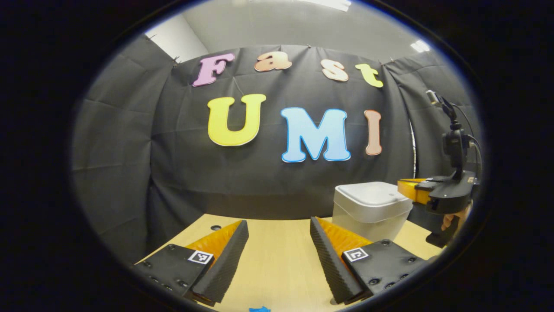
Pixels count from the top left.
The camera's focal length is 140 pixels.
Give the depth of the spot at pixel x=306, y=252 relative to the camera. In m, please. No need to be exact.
0.29 metres.
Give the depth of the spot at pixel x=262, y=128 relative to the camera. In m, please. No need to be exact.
0.51 metres.
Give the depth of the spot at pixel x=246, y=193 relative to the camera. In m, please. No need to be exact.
0.53 metres.
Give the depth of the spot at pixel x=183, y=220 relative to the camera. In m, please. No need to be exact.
0.55 metres.
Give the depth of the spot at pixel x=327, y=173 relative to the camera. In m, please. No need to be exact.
0.51 metres.
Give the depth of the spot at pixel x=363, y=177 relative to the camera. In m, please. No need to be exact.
0.50 metres.
